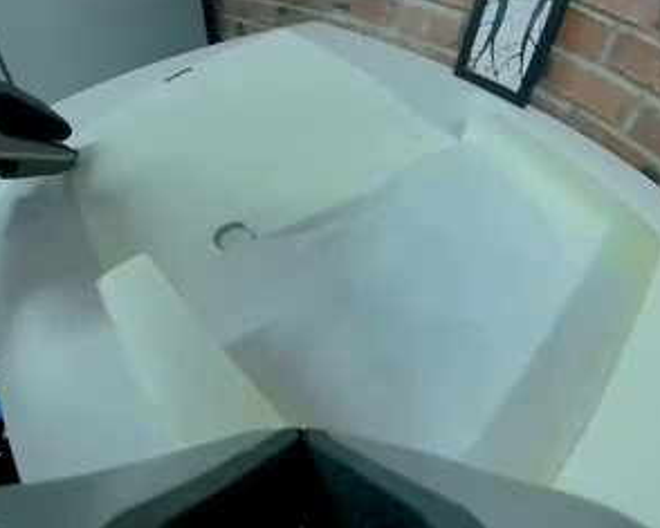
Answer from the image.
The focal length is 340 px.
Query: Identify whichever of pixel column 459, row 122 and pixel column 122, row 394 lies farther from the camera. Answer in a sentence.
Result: Ranking pixel column 459, row 122 and pixel column 122, row 394 by depth, the farther comes out as pixel column 459, row 122.
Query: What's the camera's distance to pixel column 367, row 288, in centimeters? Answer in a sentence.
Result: Pixel column 367, row 288 lies at roughly 20.8 cm from the camera.
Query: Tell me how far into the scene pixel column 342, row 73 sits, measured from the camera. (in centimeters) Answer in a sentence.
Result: Pixel column 342, row 73 sits 42.0 cm from the camera.
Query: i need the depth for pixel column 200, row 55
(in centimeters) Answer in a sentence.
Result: By my estimate, pixel column 200, row 55 is 46.1 cm from the camera.
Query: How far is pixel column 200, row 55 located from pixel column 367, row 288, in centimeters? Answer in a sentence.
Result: Pixel column 200, row 55 and pixel column 367, row 288 are 48.0 cm apart.
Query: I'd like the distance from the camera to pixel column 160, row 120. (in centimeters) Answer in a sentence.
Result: Relative to the camera, pixel column 160, row 120 sits at a depth of 33.8 cm.
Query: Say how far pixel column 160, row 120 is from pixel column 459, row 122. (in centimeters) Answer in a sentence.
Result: Between pixel column 160, row 120 and pixel column 459, row 122, the distance is 33.3 cm.
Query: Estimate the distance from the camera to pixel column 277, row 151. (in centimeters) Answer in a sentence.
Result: The camera sees pixel column 277, row 151 at a depth of 30.0 cm.
